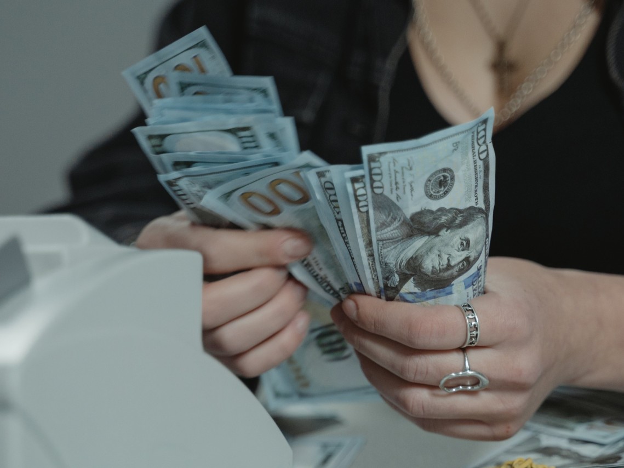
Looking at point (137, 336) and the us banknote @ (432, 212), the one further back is the us banknote @ (432, 212).
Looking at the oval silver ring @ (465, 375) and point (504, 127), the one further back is point (504, 127).
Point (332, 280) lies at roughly 0.44 m from the camera.
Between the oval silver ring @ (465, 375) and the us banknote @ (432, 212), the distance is 0.08 m.
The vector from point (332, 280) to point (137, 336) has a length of 0.15 m.
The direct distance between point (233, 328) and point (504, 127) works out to 0.26 m.
